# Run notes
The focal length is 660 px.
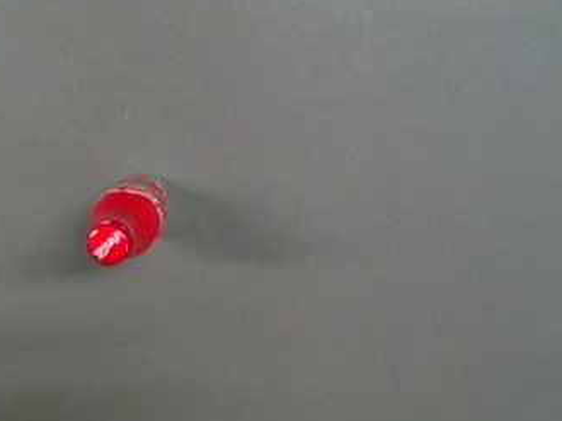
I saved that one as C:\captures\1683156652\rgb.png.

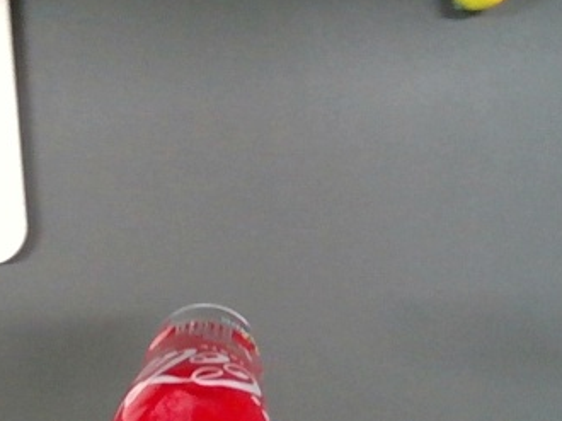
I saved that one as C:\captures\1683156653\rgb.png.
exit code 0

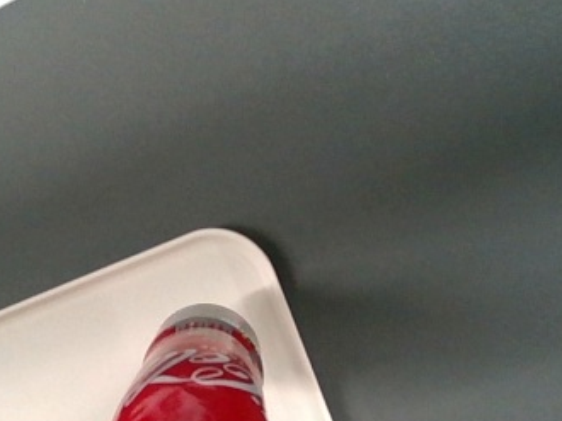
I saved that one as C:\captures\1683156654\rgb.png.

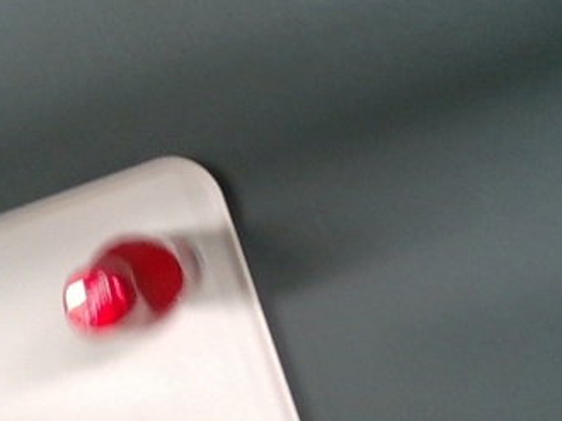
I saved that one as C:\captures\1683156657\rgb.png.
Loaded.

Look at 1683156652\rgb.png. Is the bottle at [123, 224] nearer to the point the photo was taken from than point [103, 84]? Yep
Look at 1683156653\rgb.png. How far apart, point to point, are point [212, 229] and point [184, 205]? 3.1 cm
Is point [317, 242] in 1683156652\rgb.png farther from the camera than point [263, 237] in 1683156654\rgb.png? Yep
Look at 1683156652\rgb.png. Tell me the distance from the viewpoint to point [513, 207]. 61.6 cm
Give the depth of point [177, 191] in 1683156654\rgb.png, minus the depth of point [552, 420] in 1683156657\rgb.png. -9.7 cm
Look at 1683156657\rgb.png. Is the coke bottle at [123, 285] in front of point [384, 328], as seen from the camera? Yep
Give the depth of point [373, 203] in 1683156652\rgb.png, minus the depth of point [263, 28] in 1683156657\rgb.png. 15.0 cm
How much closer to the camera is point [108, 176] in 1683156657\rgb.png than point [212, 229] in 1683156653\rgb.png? 11.4 cm
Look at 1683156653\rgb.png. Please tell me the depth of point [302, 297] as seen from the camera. 56.6 cm
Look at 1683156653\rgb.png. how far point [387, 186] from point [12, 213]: 31.6 cm
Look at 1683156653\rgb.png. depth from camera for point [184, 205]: 55.0 cm
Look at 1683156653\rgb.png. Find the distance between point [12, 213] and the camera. 53.6 cm
